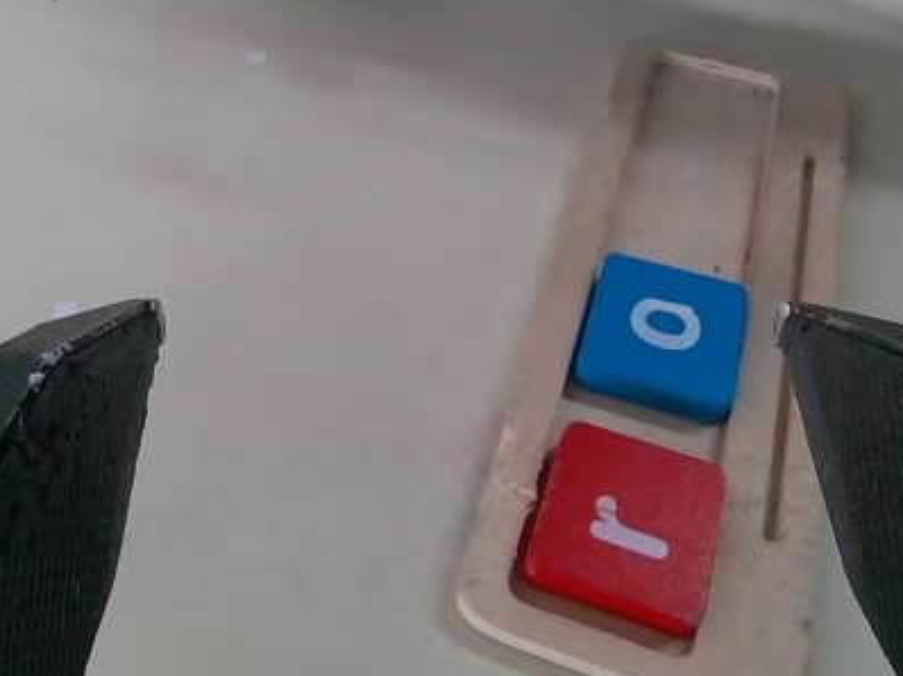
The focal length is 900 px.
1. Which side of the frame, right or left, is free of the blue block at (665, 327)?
Left.
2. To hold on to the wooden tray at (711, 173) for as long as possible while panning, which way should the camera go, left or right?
Right.
